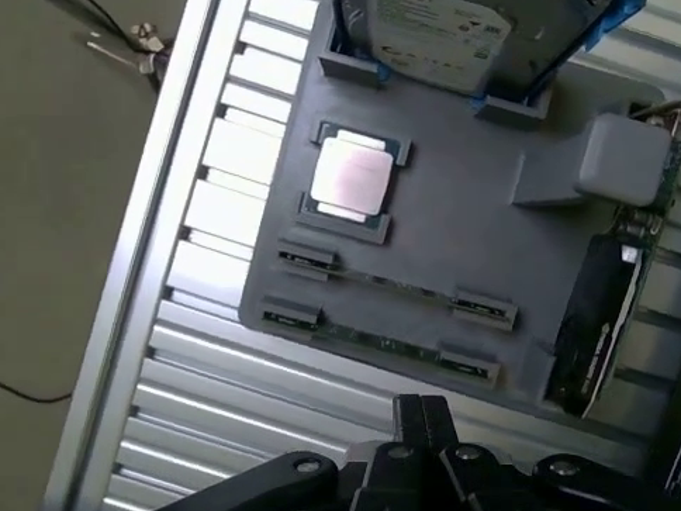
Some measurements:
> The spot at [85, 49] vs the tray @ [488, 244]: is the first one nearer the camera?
no
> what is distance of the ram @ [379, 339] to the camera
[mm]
337 millimeters
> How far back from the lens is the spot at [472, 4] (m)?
0.211 meters
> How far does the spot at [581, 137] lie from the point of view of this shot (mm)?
208 millimeters
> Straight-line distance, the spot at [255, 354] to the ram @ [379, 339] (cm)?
8.3 centimeters
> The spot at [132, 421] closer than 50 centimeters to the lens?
yes
